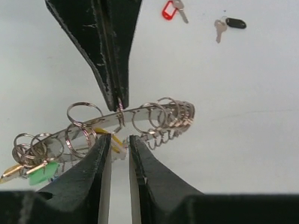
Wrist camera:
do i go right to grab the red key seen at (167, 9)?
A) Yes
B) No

A)

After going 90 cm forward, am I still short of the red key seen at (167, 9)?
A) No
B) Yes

A)

